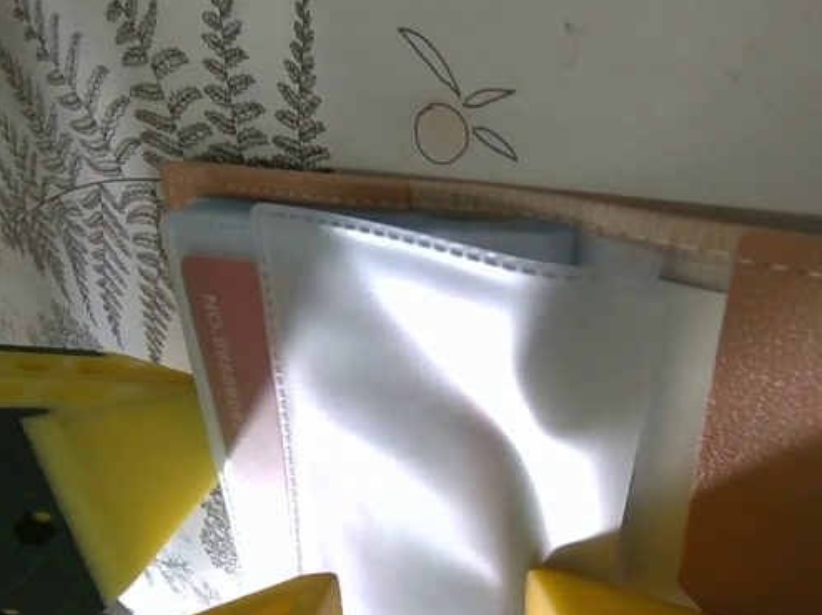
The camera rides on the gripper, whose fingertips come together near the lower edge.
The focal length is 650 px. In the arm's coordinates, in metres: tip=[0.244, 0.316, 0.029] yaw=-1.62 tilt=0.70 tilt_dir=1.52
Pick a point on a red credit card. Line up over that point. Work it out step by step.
Red credit card: pixel (215, 373)
Spot straight below the gripper: (465, 574)
Gap right in the image ≈ -0.046 m
Gap up in the image ≈ 0.024 m
Image right, in the arm's axes = (cos(yaw), sin(yaw)) = (cos(-1.62), sin(-1.62)) = (-0.049, -0.999)
Image up, in the arm's axes = (-sin(yaw), cos(yaw)) = (0.999, -0.049)
Move = gap right · image right + gap up · image up = -0.046 · (-0.049, -0.999) + 0.024 · (0.999, -0.049) = (0.026, 0.045) m
New position = tip + move = (0.244, 0.316) + (0.026, 0.045) = (0.270, 0.361) m
Distance to move = √(0.026² + 0.045²) = 0.052 m
Lined up to begin with (within 0.02 m)? 0.052 ≥ 0.02, so no
